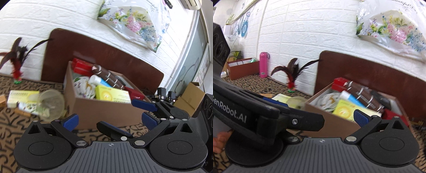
A straight line from the white-and-blue tube seen at column 98, row 81 to the spot at column 158, row 162 would be 0.28 m long.
The estimated depth of the spot at column 147, row 68 from the camera is 0.65 m.
Of the brown banded roll seen at column 108, row 78 and the spot at column 52, row 91, the one farther from the camera is the brown banded roll seen at column 108, row 78.
